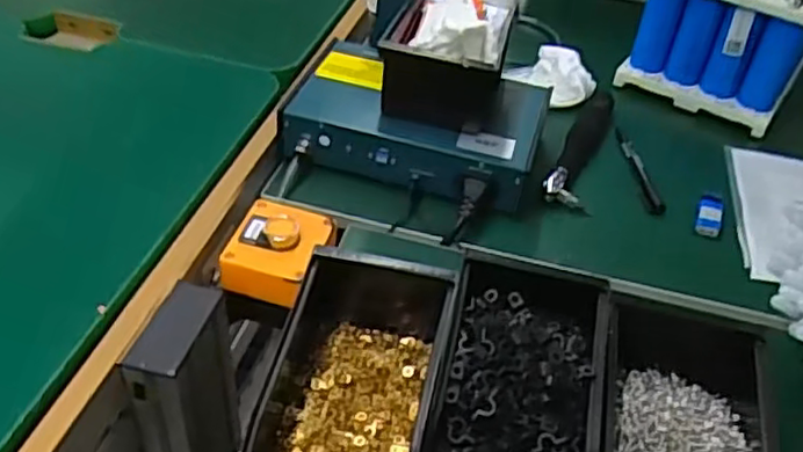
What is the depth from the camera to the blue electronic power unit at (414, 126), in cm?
76.2
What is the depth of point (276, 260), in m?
0.597
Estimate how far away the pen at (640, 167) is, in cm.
79.0
